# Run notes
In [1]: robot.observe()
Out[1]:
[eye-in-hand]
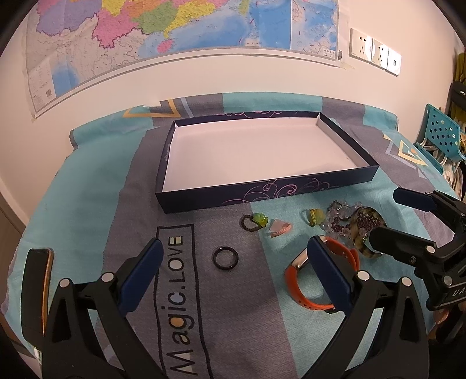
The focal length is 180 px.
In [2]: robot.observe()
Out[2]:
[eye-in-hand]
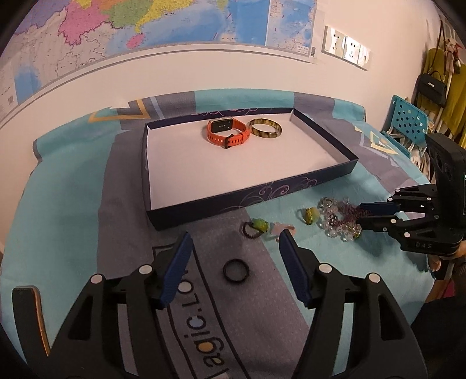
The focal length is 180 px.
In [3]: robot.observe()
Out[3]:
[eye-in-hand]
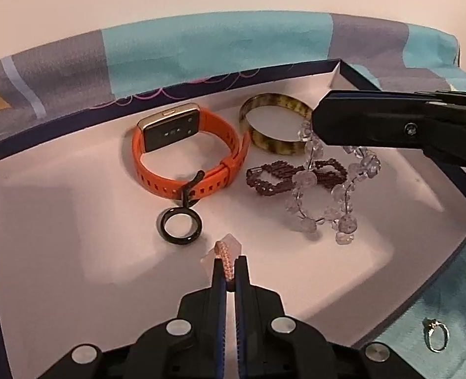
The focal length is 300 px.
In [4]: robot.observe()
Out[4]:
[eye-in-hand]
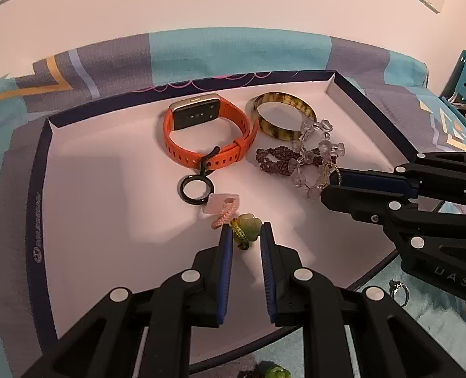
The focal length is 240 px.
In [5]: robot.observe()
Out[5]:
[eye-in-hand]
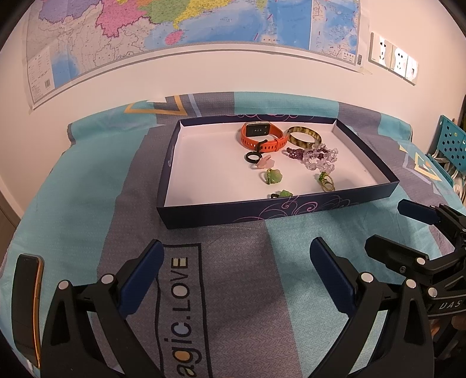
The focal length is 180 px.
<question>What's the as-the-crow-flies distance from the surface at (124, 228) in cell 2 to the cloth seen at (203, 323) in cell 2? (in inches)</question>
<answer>4.7 inches.</answer>
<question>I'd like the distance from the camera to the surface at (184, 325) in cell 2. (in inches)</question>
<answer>4.1 inches.</answer>
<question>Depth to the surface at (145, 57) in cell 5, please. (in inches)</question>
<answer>10.5 inches.</answer>
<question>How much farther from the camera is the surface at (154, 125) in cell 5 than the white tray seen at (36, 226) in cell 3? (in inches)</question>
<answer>8.2 inches.</answer>
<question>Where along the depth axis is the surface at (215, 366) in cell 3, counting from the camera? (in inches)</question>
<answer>2.7 inches.</answer>
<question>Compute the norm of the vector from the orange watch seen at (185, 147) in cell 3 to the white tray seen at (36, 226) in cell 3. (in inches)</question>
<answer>4.3 inches.</answer>
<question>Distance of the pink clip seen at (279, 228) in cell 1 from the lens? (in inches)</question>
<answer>6.7 inches.</answer>
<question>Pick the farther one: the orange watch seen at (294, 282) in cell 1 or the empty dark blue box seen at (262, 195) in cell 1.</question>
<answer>The empty dark blue box.</answer>
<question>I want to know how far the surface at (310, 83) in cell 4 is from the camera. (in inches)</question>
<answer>9.0 inches.</answer>
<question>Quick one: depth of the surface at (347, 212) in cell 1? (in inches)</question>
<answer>7.0 inches.</answer>
